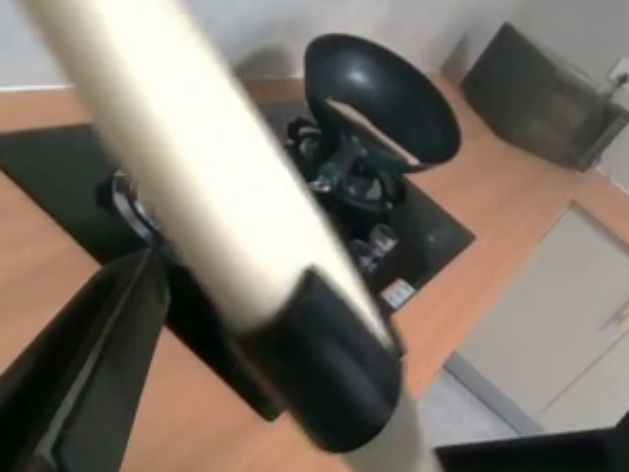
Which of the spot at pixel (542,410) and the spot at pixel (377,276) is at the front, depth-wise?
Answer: the spot at pixel (377,276)
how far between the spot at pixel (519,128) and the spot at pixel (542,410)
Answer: 827mm
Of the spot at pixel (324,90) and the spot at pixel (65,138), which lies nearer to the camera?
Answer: the spot at pixel (65,138)
